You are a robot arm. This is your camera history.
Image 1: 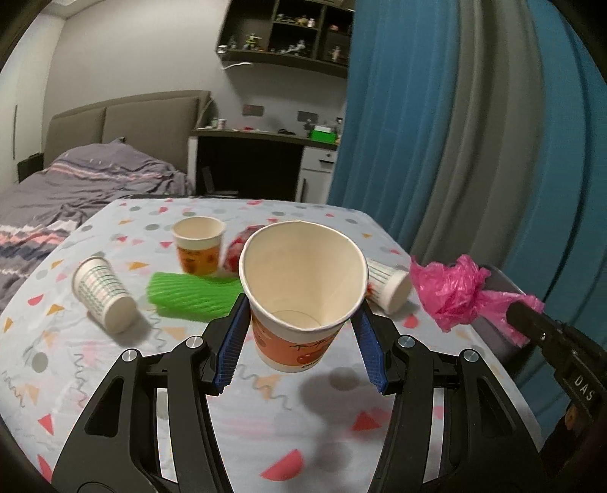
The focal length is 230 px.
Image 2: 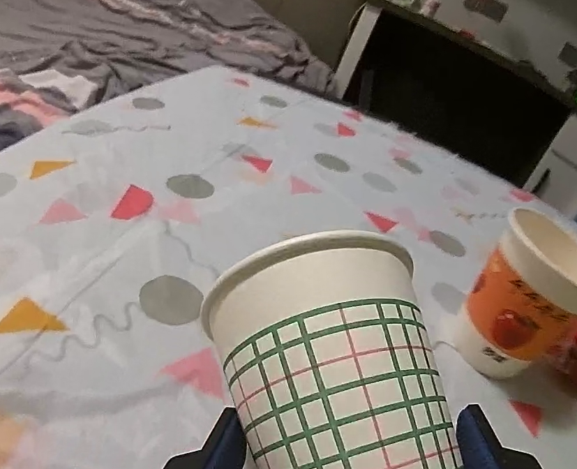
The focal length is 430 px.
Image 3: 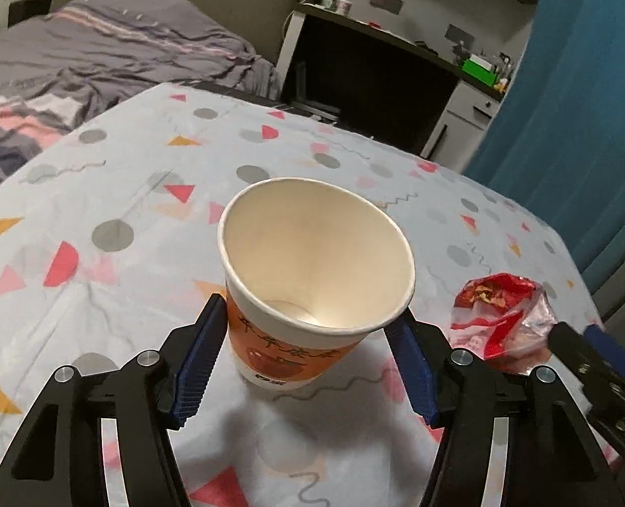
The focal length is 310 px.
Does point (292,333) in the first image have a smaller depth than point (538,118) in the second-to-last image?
yes
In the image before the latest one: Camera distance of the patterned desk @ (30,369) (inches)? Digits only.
5.6
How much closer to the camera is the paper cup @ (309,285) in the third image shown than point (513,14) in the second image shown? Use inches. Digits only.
51.4
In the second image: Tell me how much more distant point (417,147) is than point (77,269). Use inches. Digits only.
11.9
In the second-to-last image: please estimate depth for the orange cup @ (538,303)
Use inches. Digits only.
6.9
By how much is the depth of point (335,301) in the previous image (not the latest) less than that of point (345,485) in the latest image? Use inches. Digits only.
1.1
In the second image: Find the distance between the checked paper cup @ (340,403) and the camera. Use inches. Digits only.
3.4
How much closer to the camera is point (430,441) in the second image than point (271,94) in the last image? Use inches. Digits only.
39.4
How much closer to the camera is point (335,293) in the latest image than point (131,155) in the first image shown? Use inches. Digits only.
41.9
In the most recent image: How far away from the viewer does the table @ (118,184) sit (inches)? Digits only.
8.5
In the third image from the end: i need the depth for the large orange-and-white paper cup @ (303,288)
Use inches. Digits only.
5.8
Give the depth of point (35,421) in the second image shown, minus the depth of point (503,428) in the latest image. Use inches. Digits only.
-1.6
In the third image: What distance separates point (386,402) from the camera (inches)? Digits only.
6.7
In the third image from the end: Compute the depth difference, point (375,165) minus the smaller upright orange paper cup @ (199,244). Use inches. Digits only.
26.8
